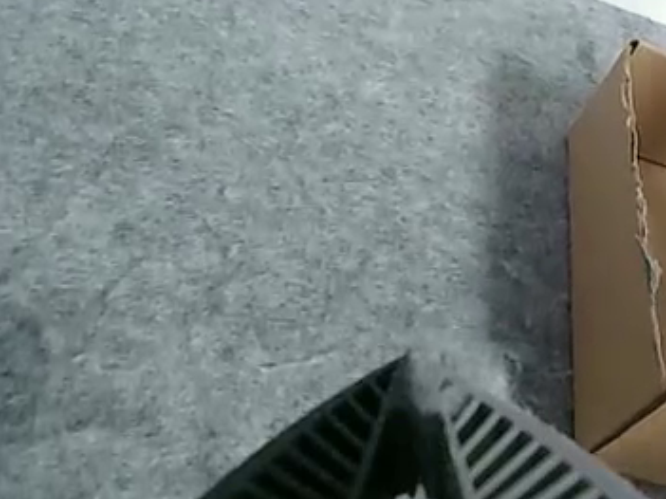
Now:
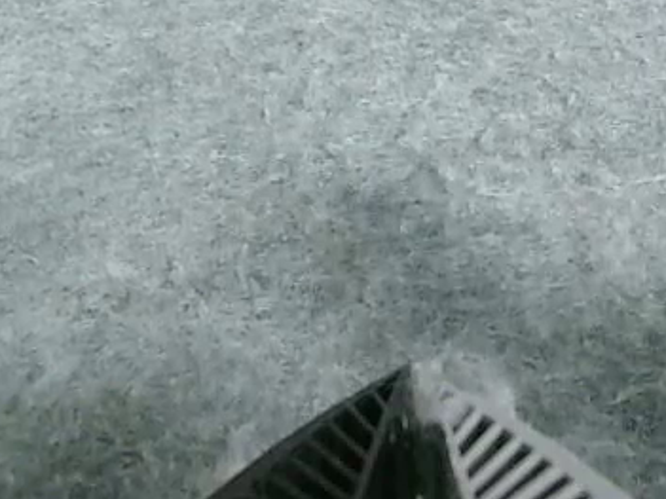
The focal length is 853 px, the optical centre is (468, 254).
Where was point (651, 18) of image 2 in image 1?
[343, 159]
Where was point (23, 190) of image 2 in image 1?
out of view
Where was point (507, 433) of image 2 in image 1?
on the gripper
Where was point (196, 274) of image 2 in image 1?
out of view
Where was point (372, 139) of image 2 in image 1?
out of view
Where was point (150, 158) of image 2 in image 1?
out of view
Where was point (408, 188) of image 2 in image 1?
out of view
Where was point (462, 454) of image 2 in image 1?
on the gripper
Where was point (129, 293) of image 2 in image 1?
out of view
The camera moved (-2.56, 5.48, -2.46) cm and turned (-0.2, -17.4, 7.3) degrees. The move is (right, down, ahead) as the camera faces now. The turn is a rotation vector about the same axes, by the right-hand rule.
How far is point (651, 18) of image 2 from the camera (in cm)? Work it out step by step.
In image 1: (343, 159)
Lens distortion: small
Corrected for the turn = (343, 159) rotated by (0.2, 17.4, -7.3) degrees = (592, 156)
Disparity in y = 156 - 18 = 138 px
Pixels from centre = 156 - 254 = -98 px
Depth = (focal length × move down - pixels from centre × move ahead) / disparity = (853 × 5.48 - (-98) × (-2.46)) / 138 = (4674.44 - 241.08) / 138 = 4433.36 / 138 = 32.1 cm
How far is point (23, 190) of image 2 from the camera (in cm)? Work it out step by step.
In image 1: out of view, so can't triangulate
Estimated depth ≈ 25.2 cm
